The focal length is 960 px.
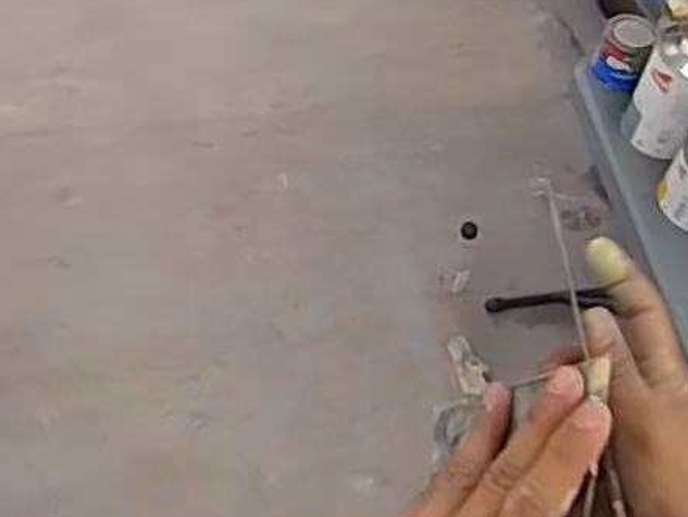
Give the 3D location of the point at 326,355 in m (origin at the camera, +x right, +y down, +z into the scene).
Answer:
(-0.030, 0.171, 1.764)

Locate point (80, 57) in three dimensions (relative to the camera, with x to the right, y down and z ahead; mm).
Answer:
(-620, -478, 2249)

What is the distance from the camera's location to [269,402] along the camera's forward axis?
1.723 metres

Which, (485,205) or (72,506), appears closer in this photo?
(72,506)

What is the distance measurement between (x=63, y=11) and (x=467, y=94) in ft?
3.327

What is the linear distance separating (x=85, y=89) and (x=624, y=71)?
134.2cm

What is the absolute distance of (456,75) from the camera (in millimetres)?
2275

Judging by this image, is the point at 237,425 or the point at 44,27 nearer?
the point at 237,425

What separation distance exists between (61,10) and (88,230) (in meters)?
0.697

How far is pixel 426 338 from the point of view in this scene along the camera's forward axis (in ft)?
5.999

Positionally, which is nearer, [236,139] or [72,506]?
[72,506]

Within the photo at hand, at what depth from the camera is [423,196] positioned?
1.941 m

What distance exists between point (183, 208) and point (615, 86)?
3.237 feet

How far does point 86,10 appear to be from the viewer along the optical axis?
92.58 inches

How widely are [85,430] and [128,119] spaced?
735 millimetres

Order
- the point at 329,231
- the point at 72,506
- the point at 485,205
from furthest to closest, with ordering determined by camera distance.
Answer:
the point at 485,205, the point at 329,231, the point at 72,506

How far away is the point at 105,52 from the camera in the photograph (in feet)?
7.428

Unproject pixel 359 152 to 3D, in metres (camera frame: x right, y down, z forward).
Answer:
(0.034, -0.231, 2.040)

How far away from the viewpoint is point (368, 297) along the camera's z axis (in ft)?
6.059

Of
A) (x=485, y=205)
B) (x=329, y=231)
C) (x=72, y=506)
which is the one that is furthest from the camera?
(x=485, y=205)

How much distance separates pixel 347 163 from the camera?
201.8 cm

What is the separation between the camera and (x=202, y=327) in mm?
1798

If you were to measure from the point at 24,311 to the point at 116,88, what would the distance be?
0.609m
